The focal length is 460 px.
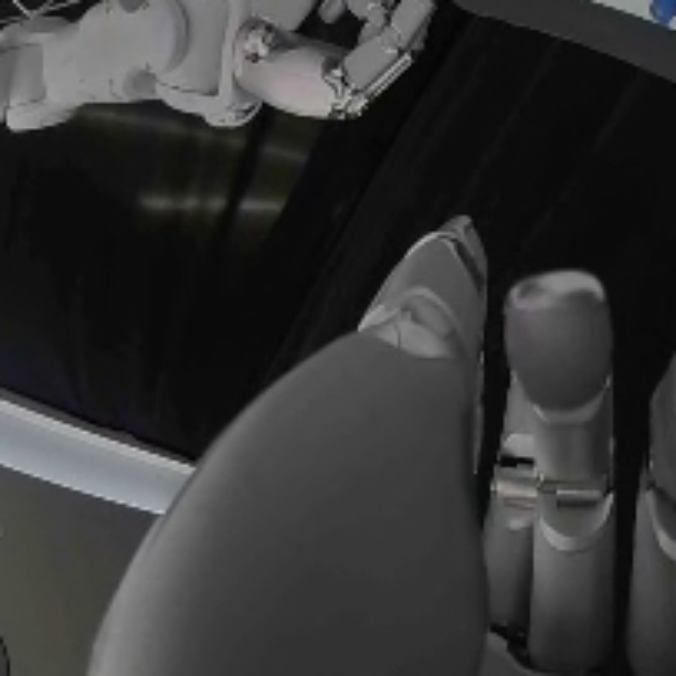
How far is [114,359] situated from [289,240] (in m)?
0.621

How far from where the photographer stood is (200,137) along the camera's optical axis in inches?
33.81

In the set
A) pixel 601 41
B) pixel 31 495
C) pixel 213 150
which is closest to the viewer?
pixel 601 41

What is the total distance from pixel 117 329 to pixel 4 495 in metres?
0.550

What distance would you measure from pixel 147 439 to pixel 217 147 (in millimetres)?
911

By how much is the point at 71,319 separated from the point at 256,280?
55.2 cm

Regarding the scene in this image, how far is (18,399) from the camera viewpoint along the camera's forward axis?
133.7 cm

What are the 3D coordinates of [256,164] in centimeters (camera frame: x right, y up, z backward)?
(-16.9, 28.7, -89.7)

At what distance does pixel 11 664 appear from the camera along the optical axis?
0.828 m

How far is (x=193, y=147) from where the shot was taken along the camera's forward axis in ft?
2.847

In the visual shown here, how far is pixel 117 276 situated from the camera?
1052 millimetres

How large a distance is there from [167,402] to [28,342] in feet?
1.508

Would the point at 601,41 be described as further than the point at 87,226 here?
No

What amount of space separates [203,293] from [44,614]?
796 millimetres

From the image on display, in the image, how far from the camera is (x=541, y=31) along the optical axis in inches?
18.19

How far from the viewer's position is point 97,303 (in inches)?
43.35

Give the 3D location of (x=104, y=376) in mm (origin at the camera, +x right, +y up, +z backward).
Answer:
(-709, -83, -1263)

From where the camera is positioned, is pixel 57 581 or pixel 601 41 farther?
pixel 57 581

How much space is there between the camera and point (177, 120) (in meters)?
0.843

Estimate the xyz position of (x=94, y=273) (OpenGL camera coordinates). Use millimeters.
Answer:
(-612, 136, -1043)

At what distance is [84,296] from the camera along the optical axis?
3.564 feet

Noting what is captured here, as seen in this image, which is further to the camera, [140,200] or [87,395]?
[87,395]

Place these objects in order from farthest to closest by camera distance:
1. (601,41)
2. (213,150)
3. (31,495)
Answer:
(31,495) > (213,150) > (601,41)
